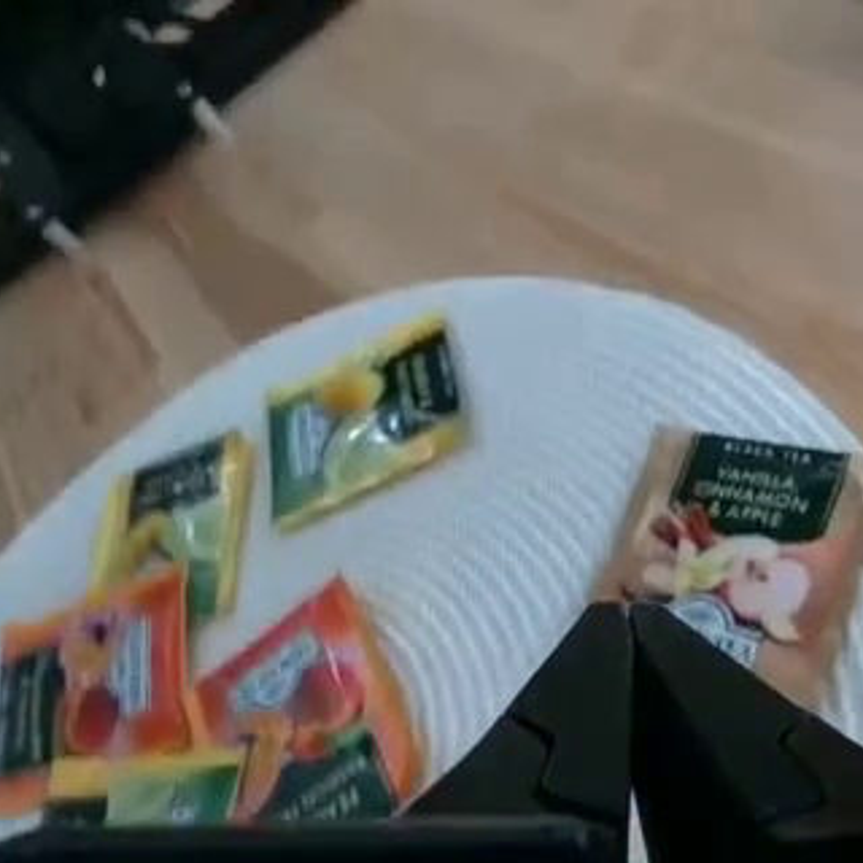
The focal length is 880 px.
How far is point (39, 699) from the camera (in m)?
0.291
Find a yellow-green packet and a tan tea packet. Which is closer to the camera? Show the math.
Yellow-green packet: pixel (368, 422), depth ≈ 30.4 cm
Tan tea packet: pixel (745, 535), depth ≈ 22.1 cm
Depths: 22.1 < 30.4
Closer: tan tea packet
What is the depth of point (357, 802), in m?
0.221
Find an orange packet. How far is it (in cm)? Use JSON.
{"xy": [93, 662], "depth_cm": 28.8}
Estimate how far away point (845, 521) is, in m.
0.214
